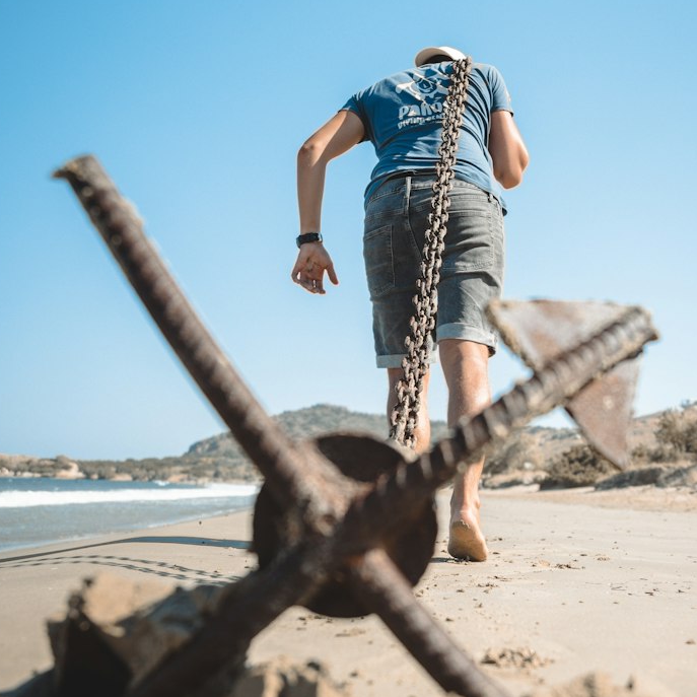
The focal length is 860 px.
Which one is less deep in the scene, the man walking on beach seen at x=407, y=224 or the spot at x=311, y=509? It's the spot at x=311, y=509.
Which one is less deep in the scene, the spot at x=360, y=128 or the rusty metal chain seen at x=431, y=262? It's the rusty metal chain seen at x=431, y=262.
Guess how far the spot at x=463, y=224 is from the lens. The camera is 278.1cm from the spot at x=463, y=224.
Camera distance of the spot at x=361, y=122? Estimated at 297.2cm.
